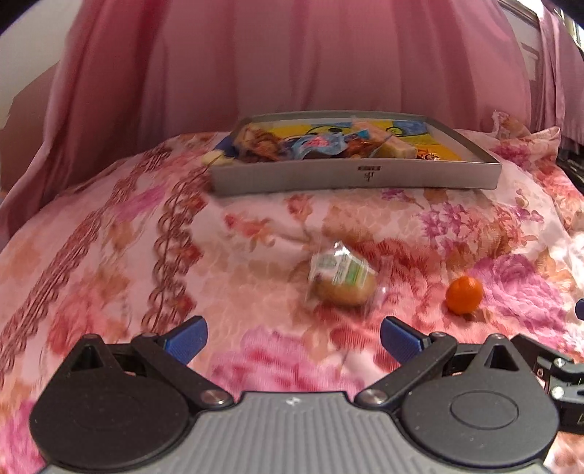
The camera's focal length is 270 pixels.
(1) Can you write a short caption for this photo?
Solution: A gripper faces a clear-wrapped item and a small orange ball, with a shallow box of packets behind them.
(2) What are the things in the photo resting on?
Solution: A pink and cream floral cloth
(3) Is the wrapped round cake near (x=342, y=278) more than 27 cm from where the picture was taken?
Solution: No
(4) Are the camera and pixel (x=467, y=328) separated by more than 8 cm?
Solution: Yes
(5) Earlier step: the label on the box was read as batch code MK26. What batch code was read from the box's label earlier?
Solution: The batch code read earlier was MK26.
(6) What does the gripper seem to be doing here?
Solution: It seems to be picking up loose items to put them in the box.
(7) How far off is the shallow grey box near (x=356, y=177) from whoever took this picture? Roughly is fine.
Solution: 27 cm
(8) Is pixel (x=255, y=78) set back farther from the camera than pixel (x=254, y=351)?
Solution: Yes
